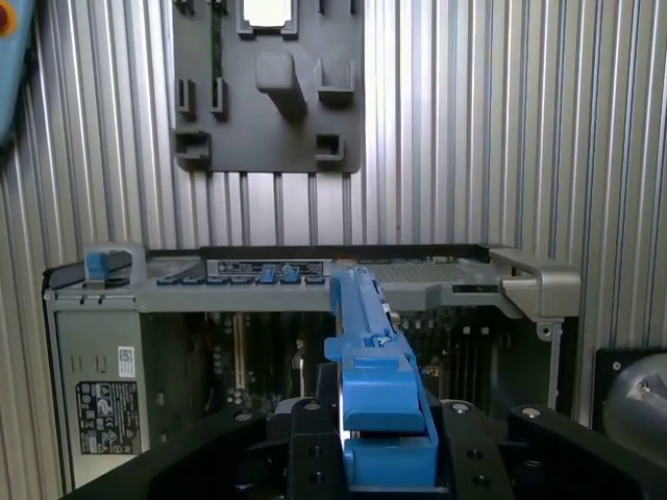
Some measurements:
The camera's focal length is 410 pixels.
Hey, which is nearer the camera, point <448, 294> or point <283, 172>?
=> Point <448, 294>
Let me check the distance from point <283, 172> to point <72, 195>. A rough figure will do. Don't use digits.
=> Twenty-five centimetres
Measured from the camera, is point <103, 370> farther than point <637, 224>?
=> No
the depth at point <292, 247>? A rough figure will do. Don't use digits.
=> Forty-six centimetres
